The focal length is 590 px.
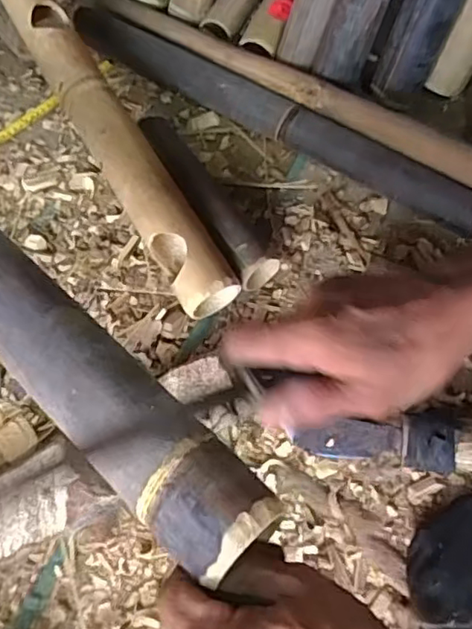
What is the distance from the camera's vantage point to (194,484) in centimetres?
32.1

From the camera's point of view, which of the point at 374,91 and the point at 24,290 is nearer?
the point at 24,290

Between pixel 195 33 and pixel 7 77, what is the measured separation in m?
0.287

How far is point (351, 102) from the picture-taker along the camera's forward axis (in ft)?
2.299

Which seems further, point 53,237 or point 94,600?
point 53,237

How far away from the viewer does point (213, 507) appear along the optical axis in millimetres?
315

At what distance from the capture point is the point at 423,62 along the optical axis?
72.8 centimetres

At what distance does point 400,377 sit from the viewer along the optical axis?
0.334 m

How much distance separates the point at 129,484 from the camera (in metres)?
0.332

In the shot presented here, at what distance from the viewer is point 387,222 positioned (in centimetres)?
71.4

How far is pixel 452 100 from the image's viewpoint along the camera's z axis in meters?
0.798

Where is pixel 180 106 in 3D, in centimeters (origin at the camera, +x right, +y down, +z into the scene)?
(-7.7, -29.4, 79.8)

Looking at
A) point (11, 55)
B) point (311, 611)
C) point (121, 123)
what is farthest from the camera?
point (11, 55)

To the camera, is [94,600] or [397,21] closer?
[94,600]

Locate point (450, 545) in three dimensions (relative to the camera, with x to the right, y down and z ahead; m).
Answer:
(0.186, 0.194, 0.535)

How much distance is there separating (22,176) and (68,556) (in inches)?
18.08

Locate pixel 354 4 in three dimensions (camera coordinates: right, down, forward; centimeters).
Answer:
(14.5, -38.0, 67.5)

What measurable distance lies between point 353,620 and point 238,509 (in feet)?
0.237

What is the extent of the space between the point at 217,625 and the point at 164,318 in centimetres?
40.1

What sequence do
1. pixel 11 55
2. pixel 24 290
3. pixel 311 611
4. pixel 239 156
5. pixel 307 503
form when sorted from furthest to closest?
pixel 11 55 → pixel 239 156 → pixel 307 503 → pixel 24 290 → pixel 311 611

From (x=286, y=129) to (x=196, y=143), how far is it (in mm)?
128

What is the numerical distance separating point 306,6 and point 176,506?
0.662 m

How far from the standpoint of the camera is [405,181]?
673 millimetres
